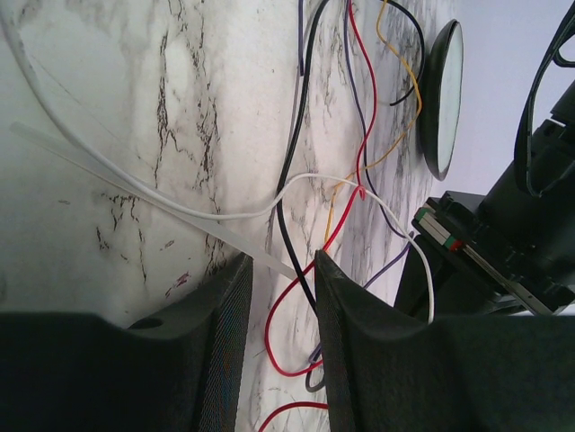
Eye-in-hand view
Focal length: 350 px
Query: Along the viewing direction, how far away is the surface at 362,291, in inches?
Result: 3.9 inches
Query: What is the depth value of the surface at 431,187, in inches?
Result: 23.2 inches
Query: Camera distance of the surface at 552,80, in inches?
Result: 24.1 inches
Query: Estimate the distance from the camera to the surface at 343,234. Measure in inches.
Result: 10.0 inches
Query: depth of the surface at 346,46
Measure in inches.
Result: 8.7 inches
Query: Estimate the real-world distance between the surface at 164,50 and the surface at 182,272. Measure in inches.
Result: 2.8 inches
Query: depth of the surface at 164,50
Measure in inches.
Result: 4.2 inches
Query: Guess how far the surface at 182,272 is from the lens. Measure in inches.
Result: 4.8 inches
